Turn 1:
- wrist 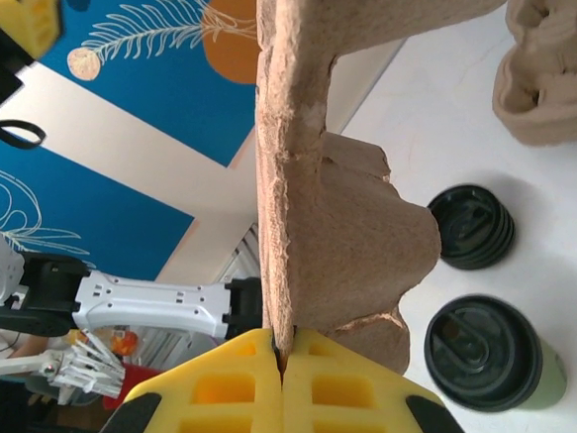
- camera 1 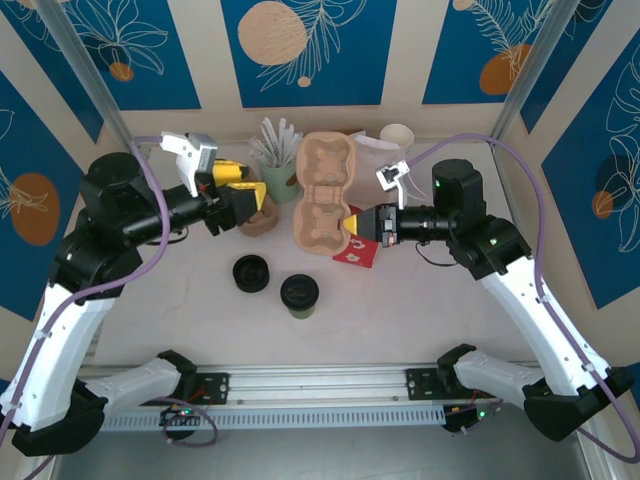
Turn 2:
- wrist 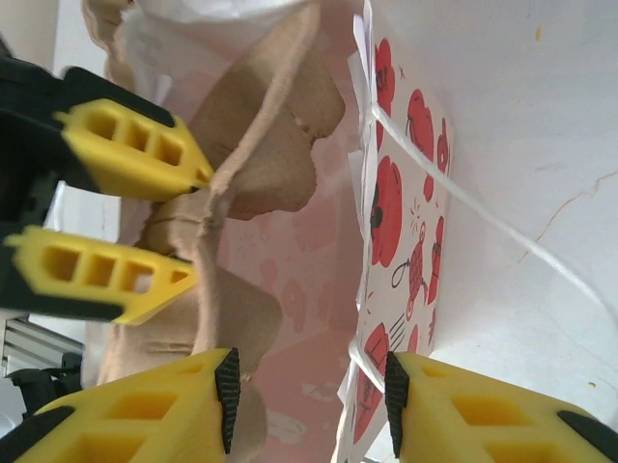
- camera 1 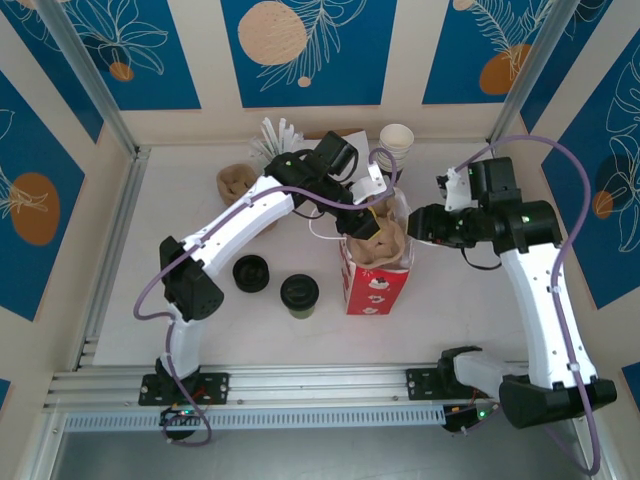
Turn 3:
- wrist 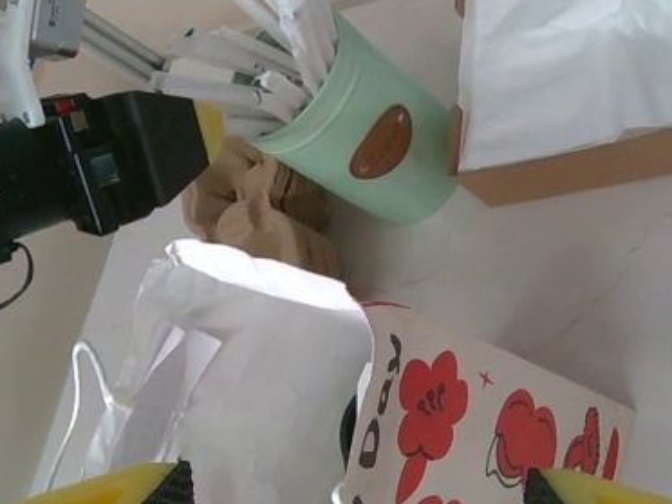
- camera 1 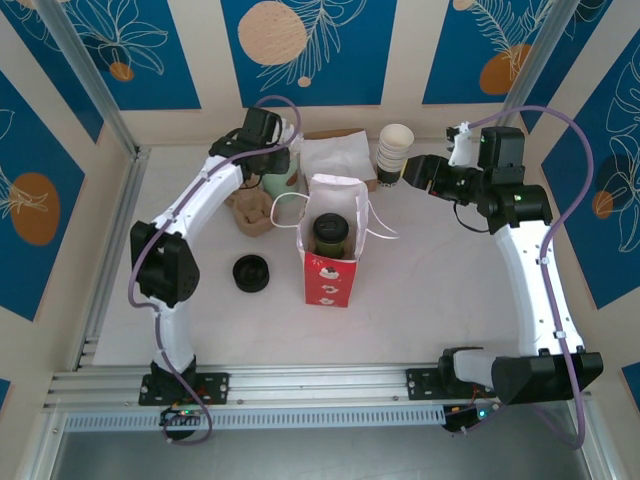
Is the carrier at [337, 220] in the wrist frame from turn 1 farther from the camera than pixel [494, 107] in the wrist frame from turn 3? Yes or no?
no
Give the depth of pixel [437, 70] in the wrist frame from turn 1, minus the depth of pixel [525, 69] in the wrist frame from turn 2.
30.5 cm
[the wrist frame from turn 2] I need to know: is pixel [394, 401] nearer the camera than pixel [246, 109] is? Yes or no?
yes
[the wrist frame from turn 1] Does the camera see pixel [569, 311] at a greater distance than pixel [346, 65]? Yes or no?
no
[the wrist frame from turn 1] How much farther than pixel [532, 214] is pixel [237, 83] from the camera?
28.6 cm
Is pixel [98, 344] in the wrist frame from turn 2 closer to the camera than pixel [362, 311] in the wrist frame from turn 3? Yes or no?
yes
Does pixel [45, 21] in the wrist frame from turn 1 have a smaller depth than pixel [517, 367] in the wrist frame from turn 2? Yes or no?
yes
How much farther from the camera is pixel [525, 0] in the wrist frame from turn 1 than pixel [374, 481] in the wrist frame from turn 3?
20.8 cm
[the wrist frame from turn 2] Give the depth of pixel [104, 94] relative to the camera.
13.3 cm
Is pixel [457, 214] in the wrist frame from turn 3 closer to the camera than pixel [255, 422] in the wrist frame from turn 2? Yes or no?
no
